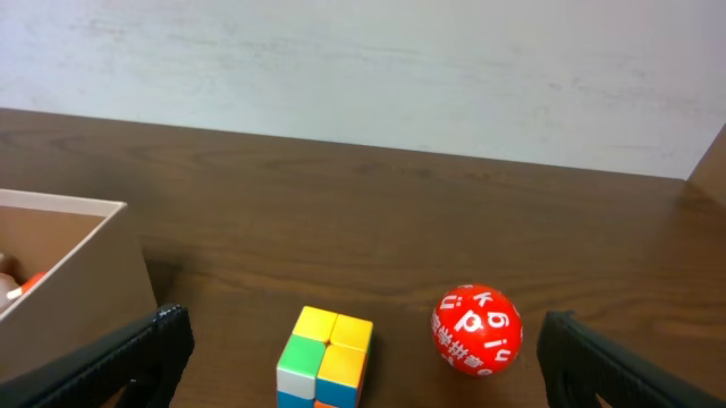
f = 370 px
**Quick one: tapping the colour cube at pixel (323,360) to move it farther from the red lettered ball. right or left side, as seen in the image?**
right

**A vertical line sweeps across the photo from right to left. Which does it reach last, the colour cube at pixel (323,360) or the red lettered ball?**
the colour cube

